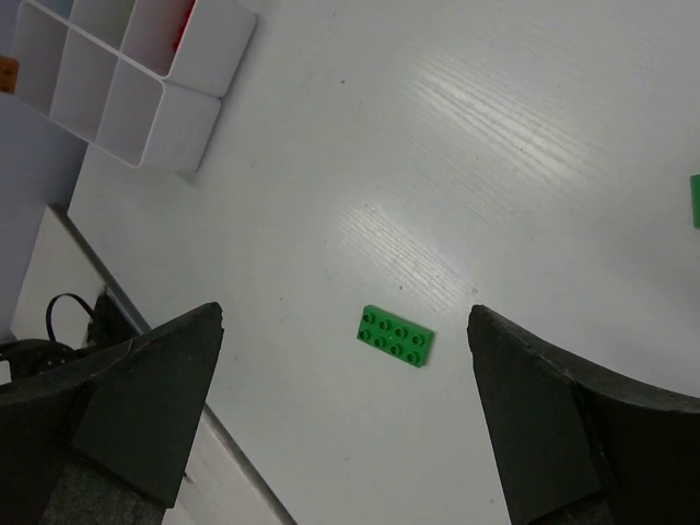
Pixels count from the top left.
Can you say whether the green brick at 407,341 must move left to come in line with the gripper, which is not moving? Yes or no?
yes

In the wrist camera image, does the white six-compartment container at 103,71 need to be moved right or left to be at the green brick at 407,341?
right

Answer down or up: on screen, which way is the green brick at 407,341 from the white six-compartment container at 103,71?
down

